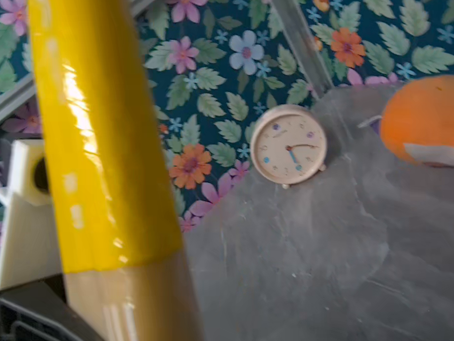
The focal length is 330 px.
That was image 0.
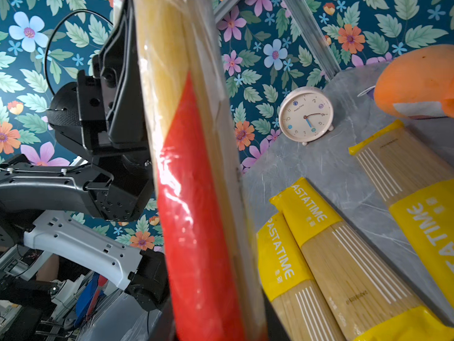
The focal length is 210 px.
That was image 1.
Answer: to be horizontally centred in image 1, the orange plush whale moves left.
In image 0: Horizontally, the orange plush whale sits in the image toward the right.
